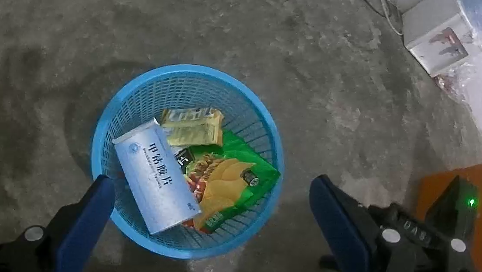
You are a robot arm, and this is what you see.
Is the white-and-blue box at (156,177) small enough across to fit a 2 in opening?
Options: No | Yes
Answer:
No
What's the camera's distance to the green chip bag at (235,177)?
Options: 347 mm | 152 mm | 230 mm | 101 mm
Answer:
347 mm
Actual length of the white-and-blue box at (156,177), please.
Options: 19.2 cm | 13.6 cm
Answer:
13.6 cm
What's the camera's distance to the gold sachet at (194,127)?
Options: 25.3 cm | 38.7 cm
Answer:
38.7 cm
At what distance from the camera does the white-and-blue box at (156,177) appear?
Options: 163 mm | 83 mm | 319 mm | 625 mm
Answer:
319 mm
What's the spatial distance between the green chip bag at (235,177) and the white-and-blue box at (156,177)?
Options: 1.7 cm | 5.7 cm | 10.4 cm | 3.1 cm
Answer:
10.4 cm
